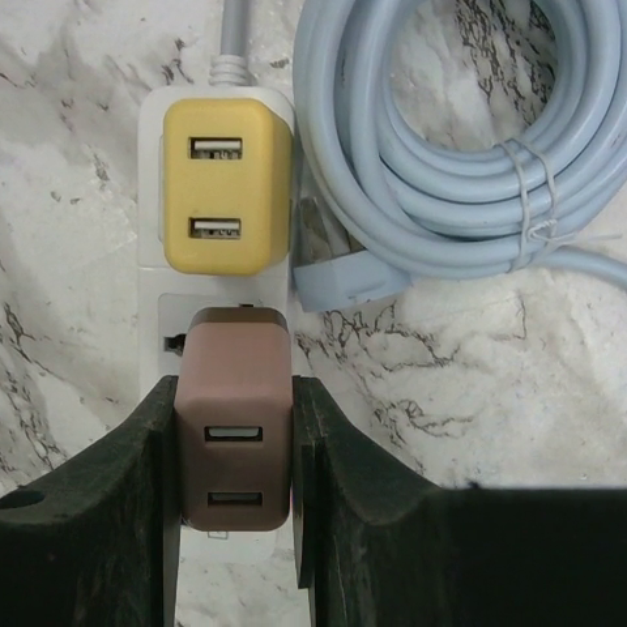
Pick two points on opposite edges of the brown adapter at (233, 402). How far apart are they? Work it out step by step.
Actual size ≈ 5.2 cm
Edges: (233, 308), (233, 529)
Size in the image = 529 - 308 = 221 px
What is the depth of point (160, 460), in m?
0.09
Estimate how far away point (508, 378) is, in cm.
20.4
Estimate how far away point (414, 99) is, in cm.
18.9
